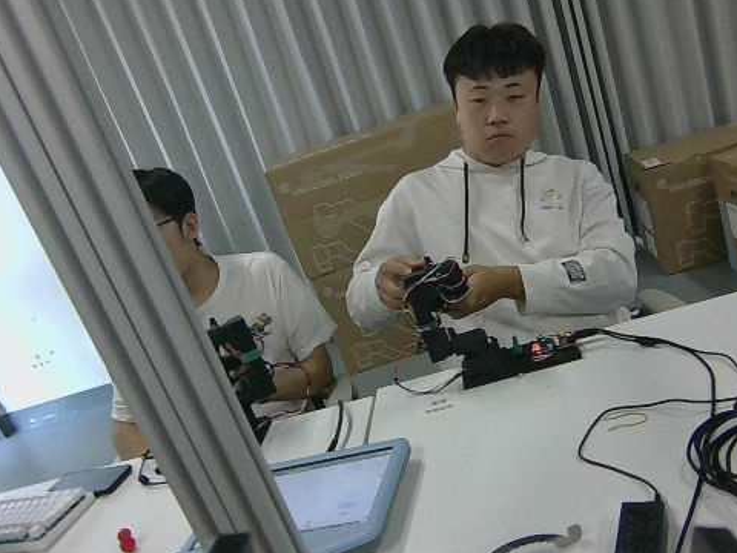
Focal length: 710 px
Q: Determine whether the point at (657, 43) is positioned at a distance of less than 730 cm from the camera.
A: Yes.
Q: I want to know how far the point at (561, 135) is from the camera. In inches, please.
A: 128.2 in from the camera.
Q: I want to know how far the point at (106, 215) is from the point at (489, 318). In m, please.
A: approx 1.091 m
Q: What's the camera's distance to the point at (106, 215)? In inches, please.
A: The depth is 17.5 in.
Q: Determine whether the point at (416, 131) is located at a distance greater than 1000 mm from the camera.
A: Yes.
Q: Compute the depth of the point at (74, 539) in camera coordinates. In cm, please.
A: The depth is 113.6 cm.
